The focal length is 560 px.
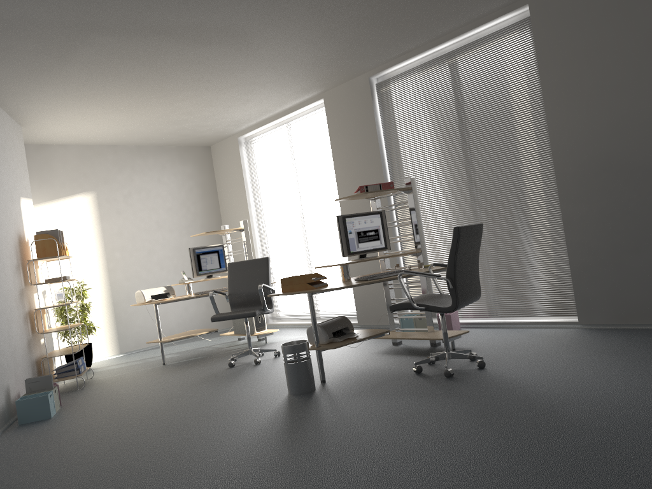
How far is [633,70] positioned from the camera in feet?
14.7

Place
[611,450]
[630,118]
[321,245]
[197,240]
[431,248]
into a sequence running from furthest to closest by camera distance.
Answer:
[197,240] > [321,245] > [431,248] > [630,118] > [611,450]

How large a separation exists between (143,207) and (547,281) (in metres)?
5.75

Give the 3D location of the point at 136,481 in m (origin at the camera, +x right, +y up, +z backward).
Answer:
(-0.97, -1.21, -2.88)

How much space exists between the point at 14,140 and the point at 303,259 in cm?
377

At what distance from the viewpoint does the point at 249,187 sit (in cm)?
867

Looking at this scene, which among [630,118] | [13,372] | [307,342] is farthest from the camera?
[13,372]

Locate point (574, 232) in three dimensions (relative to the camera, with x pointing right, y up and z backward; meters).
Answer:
(2.18, 0.10, -4.96)

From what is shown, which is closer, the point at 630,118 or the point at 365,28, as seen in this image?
the point at 630,118

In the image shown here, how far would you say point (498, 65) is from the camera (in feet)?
17.7

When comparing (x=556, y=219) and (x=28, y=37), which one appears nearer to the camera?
(x=28, y=37)

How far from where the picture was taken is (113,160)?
26.7ft

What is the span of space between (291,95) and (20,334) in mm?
4022

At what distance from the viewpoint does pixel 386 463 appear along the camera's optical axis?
261cm

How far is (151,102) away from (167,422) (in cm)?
391

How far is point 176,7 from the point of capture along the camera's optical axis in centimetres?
424

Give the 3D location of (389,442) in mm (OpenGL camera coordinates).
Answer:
(326, -1010, -2876)

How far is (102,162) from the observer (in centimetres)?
803

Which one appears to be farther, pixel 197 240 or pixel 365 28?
pixel 197 240

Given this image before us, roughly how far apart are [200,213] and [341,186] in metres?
2.91

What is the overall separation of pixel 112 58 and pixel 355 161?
2.97 meters

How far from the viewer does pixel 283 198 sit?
26.6ft

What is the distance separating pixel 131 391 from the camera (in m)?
5.22
